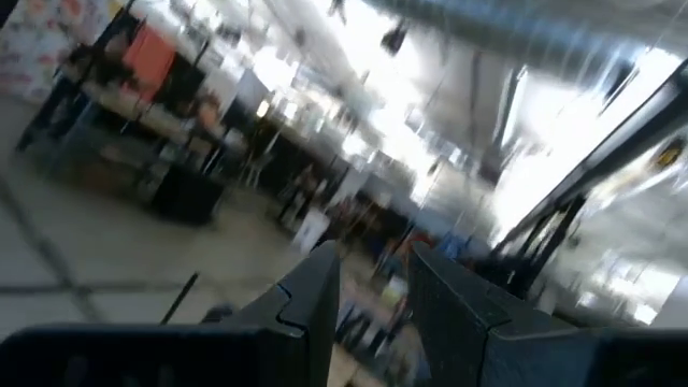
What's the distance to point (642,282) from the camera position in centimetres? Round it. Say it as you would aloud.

Three hundred forty-seven centimetres.

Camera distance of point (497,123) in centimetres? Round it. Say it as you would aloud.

Three hundred fifty-three centimetres.

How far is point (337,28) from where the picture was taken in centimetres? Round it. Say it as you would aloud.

Three hundred fifty-one centimetres.

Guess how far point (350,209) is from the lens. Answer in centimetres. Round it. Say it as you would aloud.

Four hundred ninety-four centimetres.

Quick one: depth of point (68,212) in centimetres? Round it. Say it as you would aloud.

Two hundred seventy-four centimetres.

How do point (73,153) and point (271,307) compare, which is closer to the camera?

Point (271,307).

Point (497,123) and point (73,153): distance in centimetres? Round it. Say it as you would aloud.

Four hundred twenty centimetres.

